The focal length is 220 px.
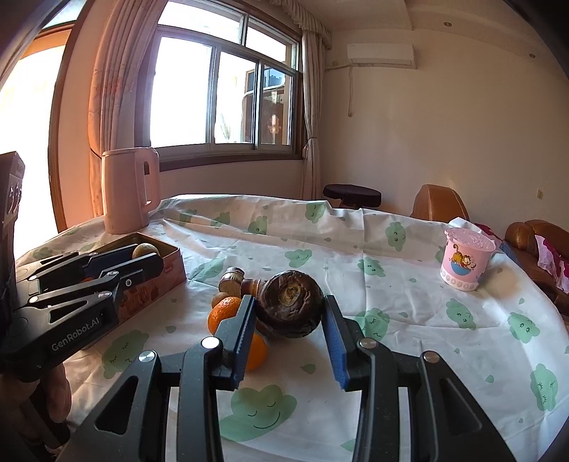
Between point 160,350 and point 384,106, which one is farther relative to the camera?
point 384,106

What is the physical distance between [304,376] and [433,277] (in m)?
0.291

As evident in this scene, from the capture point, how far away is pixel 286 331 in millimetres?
105

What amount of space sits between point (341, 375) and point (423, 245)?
403 mm

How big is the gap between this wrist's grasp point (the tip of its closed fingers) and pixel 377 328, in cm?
14.3

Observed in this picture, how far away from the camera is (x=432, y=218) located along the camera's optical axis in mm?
1029

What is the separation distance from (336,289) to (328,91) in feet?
8.951

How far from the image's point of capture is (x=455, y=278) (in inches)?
11.10

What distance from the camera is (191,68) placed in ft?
3.513

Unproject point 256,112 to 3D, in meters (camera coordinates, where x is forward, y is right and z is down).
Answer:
(1.693, -0.274, -1.194)

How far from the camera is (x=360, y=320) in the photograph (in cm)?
22.9

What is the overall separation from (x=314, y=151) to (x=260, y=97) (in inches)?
34.22

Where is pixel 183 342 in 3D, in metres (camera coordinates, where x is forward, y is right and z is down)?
(0.189, -0.106, 0.100)

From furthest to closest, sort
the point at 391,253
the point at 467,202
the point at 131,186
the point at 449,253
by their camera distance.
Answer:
the point at 467,202, the point at 131,186, the point at 391,253, the point at 449,253

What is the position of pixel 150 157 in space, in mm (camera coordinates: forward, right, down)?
(423, -330, -211)

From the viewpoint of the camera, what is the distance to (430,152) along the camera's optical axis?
71.09 inches

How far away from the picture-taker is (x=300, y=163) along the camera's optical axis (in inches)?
91.72

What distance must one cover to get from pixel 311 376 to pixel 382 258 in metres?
0.274

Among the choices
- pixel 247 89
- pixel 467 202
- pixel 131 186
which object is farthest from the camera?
pixel 467 202

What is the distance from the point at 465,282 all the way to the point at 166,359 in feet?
1.306

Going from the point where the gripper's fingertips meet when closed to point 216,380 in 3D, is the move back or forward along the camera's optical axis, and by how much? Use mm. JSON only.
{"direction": "back", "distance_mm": 68}

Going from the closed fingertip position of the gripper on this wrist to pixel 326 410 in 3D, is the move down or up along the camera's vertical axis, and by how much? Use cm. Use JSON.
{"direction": "down", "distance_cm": 9.3}

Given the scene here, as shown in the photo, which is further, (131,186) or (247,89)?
(247,89)

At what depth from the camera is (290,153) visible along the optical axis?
86.90 inches

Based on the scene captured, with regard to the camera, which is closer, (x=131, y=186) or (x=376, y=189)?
(x=131, y=186)

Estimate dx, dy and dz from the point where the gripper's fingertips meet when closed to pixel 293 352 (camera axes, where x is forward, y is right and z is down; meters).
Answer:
(0.063, 0.005, 0.067)

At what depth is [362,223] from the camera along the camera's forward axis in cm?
42.0
